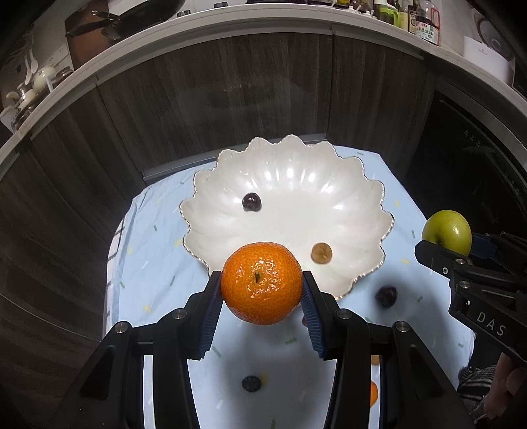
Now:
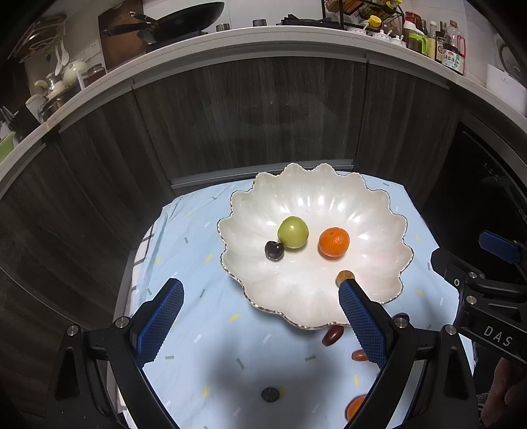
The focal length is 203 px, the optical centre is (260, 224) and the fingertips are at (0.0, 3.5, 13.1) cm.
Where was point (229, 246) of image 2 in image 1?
[192, 227]
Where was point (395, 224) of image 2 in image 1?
[371, 190]
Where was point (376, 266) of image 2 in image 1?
[354, 236]
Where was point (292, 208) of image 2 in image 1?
[260, 183]
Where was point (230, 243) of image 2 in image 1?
[194, 223]
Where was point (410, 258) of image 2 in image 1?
[391, 225]
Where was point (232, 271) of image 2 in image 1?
[196, 252]
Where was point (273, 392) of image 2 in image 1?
[254, 381]
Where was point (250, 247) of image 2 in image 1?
[216, 226]
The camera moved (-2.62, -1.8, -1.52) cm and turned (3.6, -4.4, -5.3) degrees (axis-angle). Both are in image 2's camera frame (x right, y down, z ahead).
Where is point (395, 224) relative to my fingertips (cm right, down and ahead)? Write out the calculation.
Match in image 1: (371, 190)
Lens distortion: too large to triangulate
Depth by eye ≈ 27.3 cm
Right of the camera ≈ 21.5 cm
Down from the camera ≈ -0.1 cm
From the fingertips = (right, down, depth) − fingertips = (21.5, -0.1, 27.3) − (0.0, 3.5, 13.1) = (21.5, -3.6, 14.2) cm
If I closed now, would that point be between the fingertips? no
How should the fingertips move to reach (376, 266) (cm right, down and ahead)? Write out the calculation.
Match in image 1: (354, 236)
Lens distortion: too large to triangulate
Depth by eye ≈ 27.2 cm
Right of the camera ≈ 17.8 cm
Down from the camera ≈ 6.5 cm
From the fingertips = (right, down, depth) − fingertips = (17.8, 6.5, 27.2) − (0.0, 3.5, 13.1) = (17.8, 3.0, 14.1) cm
If I closed now, would that point be between the fingertips? no
